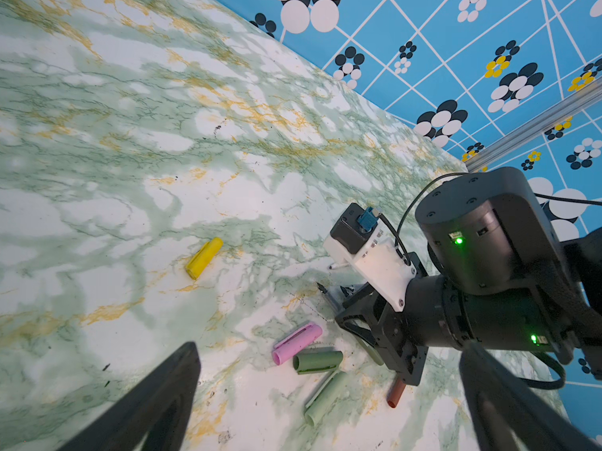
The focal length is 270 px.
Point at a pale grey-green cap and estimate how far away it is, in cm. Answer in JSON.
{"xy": [325, 396], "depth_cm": 26.2}
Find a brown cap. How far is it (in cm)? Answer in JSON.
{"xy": [395, 392], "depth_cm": 31.6}
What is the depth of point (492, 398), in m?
0.078
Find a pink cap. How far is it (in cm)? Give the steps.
Pixel: (297, 344)
Edge pixels: (273, 359), (319, 326)
Span in the image = sqrt((319 - 273)^2 + (359 - 326)^2) = 57 px
True span: about 5.6 cm
Depth = focal length * true span / span in the image = 270 * 5.6 / 57 = 26.5 cm
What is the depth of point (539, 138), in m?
0.812
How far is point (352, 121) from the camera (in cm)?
54.5
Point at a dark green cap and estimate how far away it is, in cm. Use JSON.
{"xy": [318, 360], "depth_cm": 27.0}
